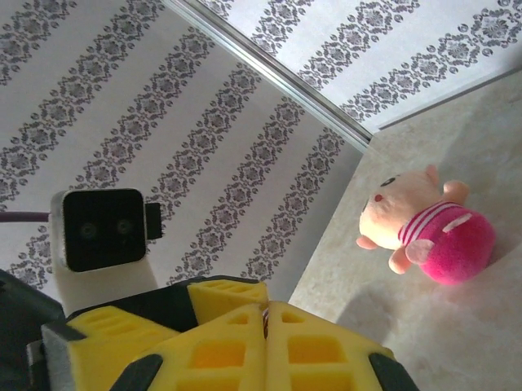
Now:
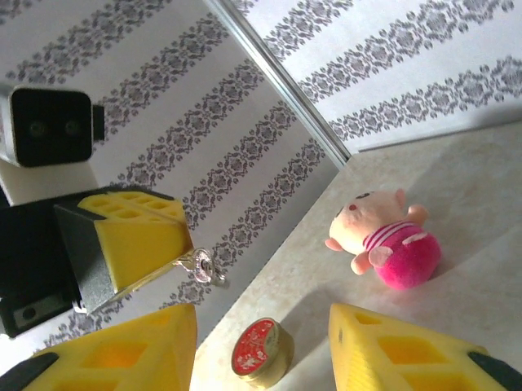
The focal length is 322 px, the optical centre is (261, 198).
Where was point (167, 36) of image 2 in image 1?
[153, 62]
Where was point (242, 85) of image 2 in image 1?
[240, 91]
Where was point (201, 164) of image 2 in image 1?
[216, 182]
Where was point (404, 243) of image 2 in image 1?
[445, 230]
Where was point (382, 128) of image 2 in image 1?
[399, 98]
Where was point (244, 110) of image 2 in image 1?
[247, 116]
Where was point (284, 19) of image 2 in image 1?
[265, 11]
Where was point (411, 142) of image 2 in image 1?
[435, 106]
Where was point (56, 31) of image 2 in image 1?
[47, 87]
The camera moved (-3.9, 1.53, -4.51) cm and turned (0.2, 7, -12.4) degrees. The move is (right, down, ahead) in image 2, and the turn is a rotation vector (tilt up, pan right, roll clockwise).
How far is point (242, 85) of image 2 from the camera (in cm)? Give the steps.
Same point in image 1: (240, 91)
Lens distortion: small
With the camera's turn undone = (240, 91) rotated by (-0.2, -7, 12.4) degrees = (224, 85)
Disparity in x = 224 - 242 = -18 px
Pixels from centre = 224 - 261 = -37 px
Depth = (focal length * move right - pixels from centre * move ahead) / disparity = (322 * (-3.9) - (-37) * (-4.51)) / (-18) = (-1255.8 - 166.87) / (-18) = -1422.67 / (-18) = 79.0 cm
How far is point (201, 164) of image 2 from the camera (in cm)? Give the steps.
Same point in image 1: (216, 182)
Lens distortion: small
With the camera's turn undone = (216, 182) rotated by (-0.2, -7, 12.4) degrees = (180, 169)
Disparity in x = 180 - 201 = -21 px
Pixels from centre = 180 - 261 = -81 px
Depth = (focal length * move right - pixels from centre * move ahead) / disparity = (322 * (-3.9) - (-81) * (-4.51)) / (-21) = (-1255.8 - 365.31) / (-21) = -1621.11 / (-21) = 77.2 cm
